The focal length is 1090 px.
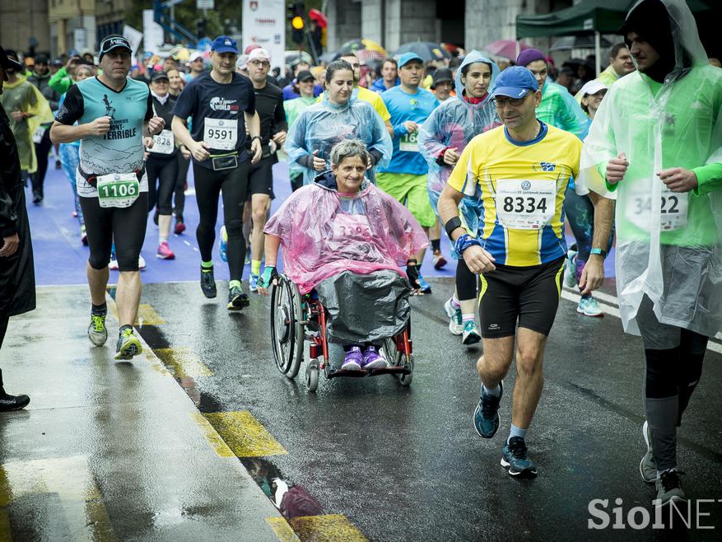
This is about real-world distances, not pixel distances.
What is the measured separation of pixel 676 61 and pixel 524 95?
736mm

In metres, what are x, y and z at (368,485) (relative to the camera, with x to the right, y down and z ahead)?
(0.03, 1.00, 5.10)

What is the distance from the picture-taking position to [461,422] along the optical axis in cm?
615

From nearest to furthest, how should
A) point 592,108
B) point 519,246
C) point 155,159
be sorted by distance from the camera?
point 519,246 → point 592,108 → point 155,159

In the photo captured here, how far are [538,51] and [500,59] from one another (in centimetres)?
1423

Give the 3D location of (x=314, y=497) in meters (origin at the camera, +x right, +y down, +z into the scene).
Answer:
(-0.21, 1.02, 4.94)

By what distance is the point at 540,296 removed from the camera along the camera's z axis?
17.1 feet

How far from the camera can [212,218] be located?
975 cm

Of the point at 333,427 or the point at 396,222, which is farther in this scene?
the point at 396,222

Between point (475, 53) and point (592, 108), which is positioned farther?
point (592, 108)

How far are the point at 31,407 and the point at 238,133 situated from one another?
3.80 meters

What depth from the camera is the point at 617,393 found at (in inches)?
268

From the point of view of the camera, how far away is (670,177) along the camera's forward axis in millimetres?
4596

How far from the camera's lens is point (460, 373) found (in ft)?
24.0

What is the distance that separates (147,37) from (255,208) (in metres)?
34.6

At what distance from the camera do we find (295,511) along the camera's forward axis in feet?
15.6

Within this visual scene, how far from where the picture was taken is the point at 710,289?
4.80 meters

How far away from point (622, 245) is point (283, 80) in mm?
21308

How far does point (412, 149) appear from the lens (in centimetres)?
1061

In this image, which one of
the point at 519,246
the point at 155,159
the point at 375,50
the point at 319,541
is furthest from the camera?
the point at 375,50

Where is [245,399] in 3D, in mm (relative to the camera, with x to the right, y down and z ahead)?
(-702, 780, 6636)

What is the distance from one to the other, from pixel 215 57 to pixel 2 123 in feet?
12.0

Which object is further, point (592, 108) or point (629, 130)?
point (592, 108)
